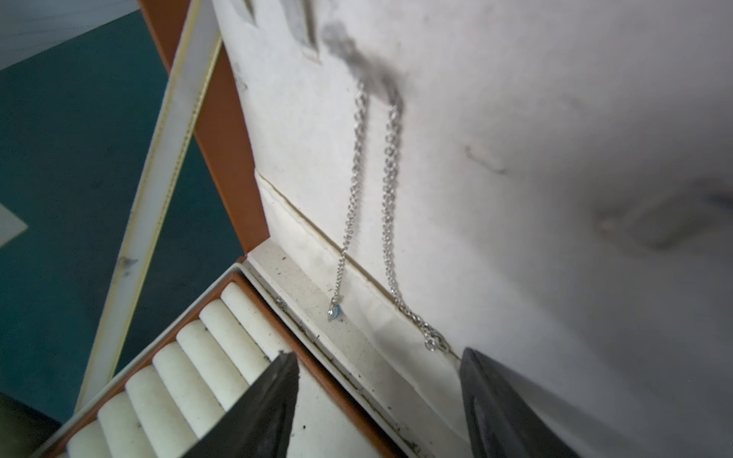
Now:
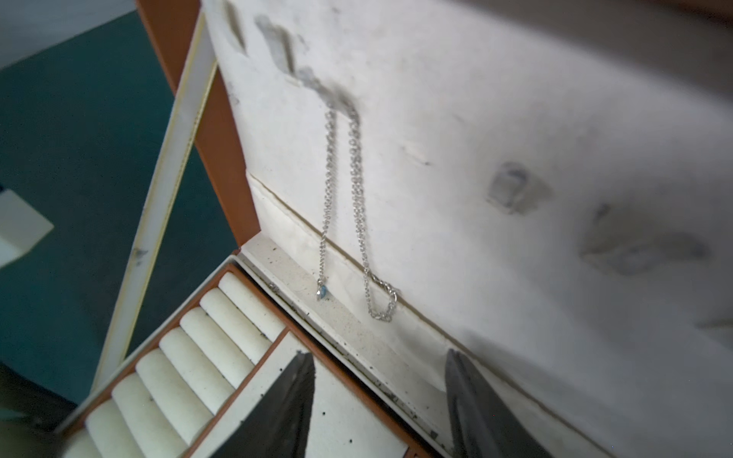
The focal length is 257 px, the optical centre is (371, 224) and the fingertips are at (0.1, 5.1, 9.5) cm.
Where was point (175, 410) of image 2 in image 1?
[164, 441]
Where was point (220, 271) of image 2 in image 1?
[223, 280]
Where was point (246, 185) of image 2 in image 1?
[254, 186]
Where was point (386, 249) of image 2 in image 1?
[419, 275]
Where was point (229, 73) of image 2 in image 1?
[235, 51]
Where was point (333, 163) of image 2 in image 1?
[361, 166]
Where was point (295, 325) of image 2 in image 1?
[302, 349]
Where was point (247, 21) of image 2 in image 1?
out of view
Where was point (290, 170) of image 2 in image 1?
[306, 171]
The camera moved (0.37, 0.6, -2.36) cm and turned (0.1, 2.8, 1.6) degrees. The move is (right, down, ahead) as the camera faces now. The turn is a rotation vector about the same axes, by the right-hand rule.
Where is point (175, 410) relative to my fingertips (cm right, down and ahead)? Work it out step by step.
In image 1: (164, 441)
Lens distortion: small
With the camera's turn undone = (164, 441) rotated by (-0.1, -2.8, -1.6) degrees = (149, 457)
Parallax in y = 457 - 410 = 47 px
Pixels from centre = 457 - 224 = 233 px
Depth = (focal length * move down - pixels from centre * move ahead) / parallax = (257 * 0.6 - 233 * (-2.36)) / 47 = (154.2 - (-549.88)) / 47 = 704.08 / 47 = 15.0 cm
Right of the camera ~ -11.5 cm
Down from the camera ~ 10.1 cm
Offset = (right, down, depth) - fingertips = (-11.5, 10.1, 15.0) - (0.1, 5.1, 9.5) = (-11.6, 5.0, 5.5) cm
Between the fingers? no
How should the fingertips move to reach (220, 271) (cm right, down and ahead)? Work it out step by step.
In image 1: (223, 280)
Lens distortion: small
With the camera's turn undone = (223, 280) rotated by (-0.1, -2.8, -1.6) degrees = (207, 287)
Parallax in y = 287 - 271 = 16 px
Pixels from centre = 287 - 224 = 63 px
Depth = (focal length * move down - pixels from centre * move ahead) / parallax = (257 * 0.6 - 63 * (-2.36)) / 16 = (154.2 - (-148.68)) / 16 = 302.88 / 16 = 18.9 cm
Right of the camera ~ -11.1 cm
Down from the camera ~ 3.2 cm
Offset = (right, down, depth) - fingertips = (-11.1, 3.2, 18.9) - (0.1, 5.1, 9.5) = (-11.2, -1.9, 9.4) cm
Between the fingers? no
